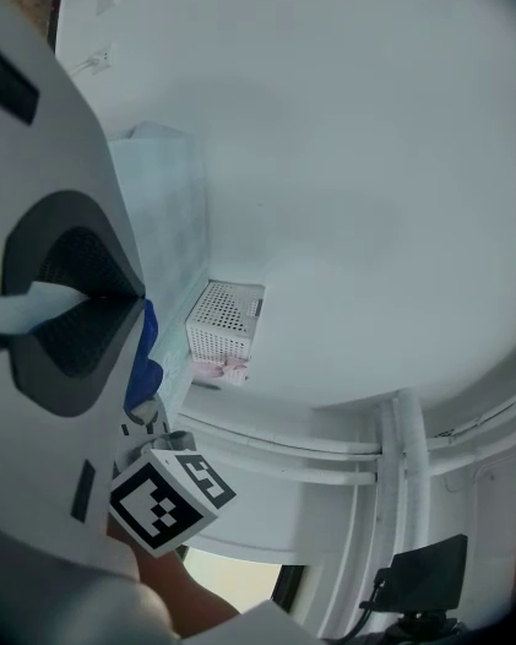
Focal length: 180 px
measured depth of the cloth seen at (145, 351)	17.3cm
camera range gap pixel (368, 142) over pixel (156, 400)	8.9cm
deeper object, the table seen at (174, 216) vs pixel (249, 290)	pixel (249, 290)
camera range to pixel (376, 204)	39.6cm
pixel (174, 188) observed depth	29.3cm
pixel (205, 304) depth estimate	58.3cm
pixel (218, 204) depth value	46.0cm
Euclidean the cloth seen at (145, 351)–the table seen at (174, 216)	30.9cm
